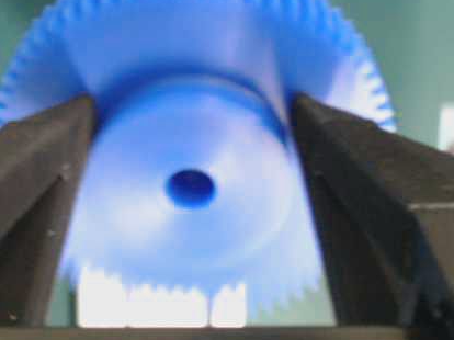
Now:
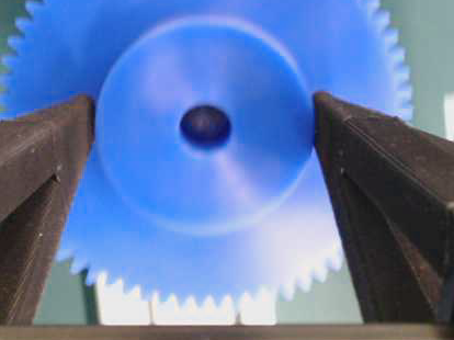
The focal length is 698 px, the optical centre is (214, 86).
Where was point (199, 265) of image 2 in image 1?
out of view
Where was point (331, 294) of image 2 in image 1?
out of view
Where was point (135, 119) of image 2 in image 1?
hidden
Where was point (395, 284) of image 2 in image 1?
on the gripper
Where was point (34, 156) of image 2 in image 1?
on the gripper
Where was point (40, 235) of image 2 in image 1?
on the gripper
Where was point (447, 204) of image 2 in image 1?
on the gripper
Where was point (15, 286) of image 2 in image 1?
on the gripper
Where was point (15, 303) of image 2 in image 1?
on the gripper
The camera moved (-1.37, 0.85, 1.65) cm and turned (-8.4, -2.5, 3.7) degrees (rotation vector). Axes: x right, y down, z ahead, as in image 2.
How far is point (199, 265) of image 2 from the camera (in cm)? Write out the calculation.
In image 1: out of view, so can't triangulate
Depth ≈ 15.6 cm
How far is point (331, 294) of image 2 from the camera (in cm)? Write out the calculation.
In image 1: out of view, so can't triangulate
Depth ≈ 21.1 cm
